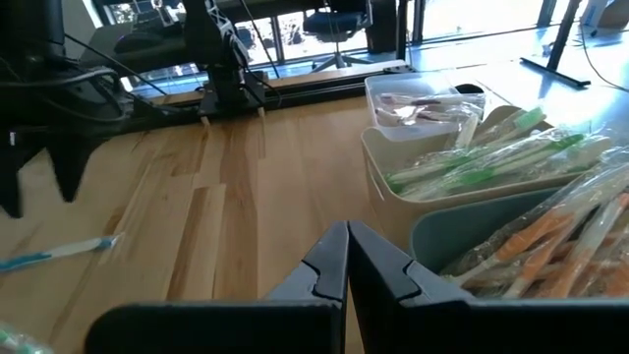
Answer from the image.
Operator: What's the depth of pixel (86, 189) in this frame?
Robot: ~18 in
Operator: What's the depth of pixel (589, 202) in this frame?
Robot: ~9 in
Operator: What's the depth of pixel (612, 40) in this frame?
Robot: ~120 in
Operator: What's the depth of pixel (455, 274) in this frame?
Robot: ~10 in
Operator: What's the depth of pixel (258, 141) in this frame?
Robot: ~21 in
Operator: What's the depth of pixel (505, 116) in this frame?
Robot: ~14 in
